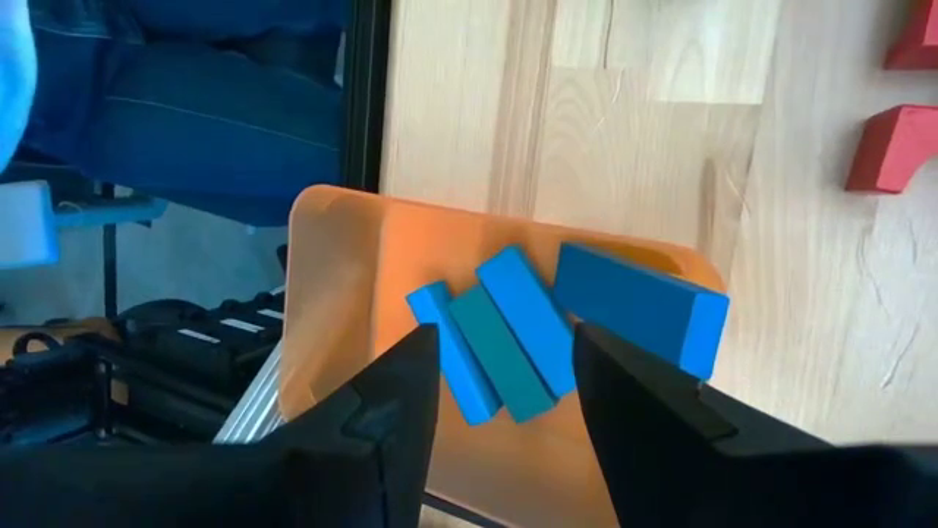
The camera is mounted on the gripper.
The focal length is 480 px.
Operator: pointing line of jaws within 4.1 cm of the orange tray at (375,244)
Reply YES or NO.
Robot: NO
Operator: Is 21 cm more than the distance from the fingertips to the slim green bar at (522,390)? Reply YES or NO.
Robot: YES
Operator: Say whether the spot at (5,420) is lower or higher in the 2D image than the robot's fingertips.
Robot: lower
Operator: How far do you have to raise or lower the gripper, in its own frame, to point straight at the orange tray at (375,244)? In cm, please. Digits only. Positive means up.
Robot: -3.2
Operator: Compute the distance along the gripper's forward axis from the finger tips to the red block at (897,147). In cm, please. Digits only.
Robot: 6.9
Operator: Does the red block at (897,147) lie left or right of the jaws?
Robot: right
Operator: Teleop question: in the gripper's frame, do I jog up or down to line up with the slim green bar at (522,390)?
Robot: down
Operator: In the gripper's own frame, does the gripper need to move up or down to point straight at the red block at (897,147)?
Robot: up
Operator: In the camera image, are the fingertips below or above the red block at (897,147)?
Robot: below
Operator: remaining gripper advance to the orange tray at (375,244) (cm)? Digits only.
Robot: 17.2
